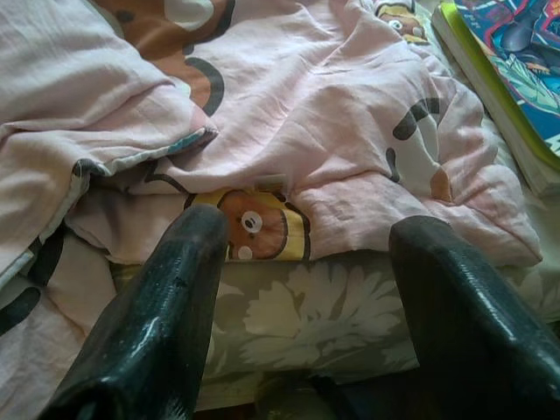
- Which one is closer up, the spot at pixel 34,227 or the pink cartoon blanket located at 289,113?
- the spot at pixel 34,227
- What's the depth to the spot at pixel 373,336? (Unit: mm)
- Depth: 244 mm.
- The spot at pixel 447,31 nearer to the lens than the spot at pixel 221,101? Return a boolean.
- False
- The spot at pixel 339,276 and the spot at pixel 300,69: which is further from the camera?
- The spot at pixel 300,69 is the farther one.
- how far the spot at pixel 339,276 from the spot at pixel 447,31
(Unit: mm)
- roughly 263 mm
- Estimate how far from the lens the spot at pixel 164,114 is. (Unit: mm)
- Approximately 218 mm.
